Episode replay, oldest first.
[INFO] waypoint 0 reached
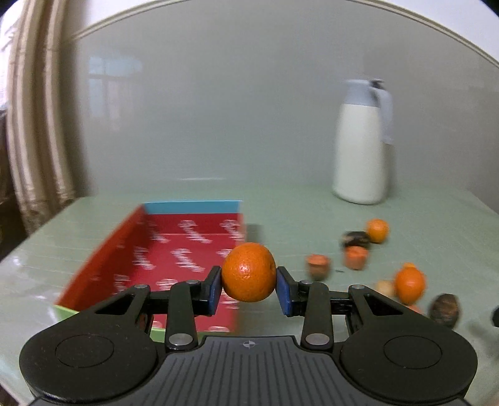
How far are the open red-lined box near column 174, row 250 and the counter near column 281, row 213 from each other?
Around 8 inches
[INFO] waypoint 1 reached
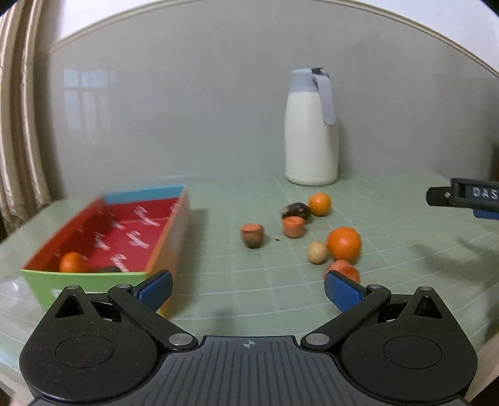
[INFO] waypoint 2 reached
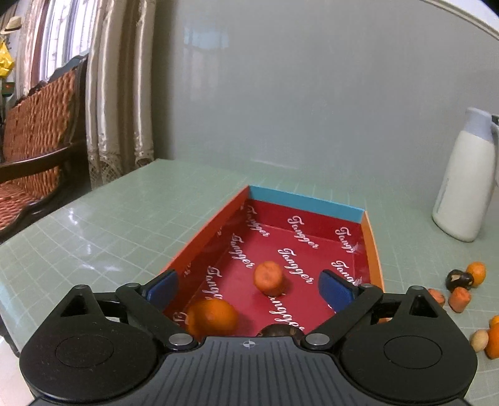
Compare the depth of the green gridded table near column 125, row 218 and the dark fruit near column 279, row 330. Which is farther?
The green gridded table
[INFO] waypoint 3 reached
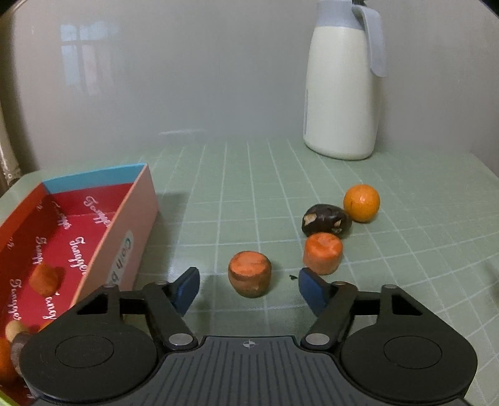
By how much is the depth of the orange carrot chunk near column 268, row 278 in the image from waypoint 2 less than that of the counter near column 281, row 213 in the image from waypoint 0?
9 inches
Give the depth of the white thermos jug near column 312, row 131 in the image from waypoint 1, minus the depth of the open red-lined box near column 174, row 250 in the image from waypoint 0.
5 inches
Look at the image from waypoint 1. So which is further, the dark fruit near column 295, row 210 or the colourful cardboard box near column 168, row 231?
The dark fruit
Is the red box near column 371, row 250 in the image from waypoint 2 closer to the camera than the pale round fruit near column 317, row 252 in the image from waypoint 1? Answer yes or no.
Yes
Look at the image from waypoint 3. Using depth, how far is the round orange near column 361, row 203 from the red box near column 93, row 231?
Around 11 inches
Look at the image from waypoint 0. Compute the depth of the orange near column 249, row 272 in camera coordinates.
Around 5 inches
